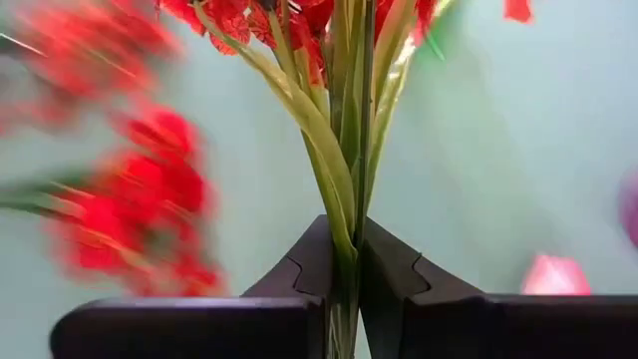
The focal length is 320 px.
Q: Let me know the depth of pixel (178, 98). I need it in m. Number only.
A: 0.270
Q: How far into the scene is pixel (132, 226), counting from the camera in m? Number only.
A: 0.246
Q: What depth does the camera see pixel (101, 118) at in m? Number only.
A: 0.273
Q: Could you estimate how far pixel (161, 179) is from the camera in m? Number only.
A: 0.253
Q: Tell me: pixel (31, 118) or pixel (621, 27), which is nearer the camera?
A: pixel (621, 27)
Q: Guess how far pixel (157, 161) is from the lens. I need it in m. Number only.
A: 0.258
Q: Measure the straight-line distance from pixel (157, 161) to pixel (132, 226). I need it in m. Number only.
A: 0.054
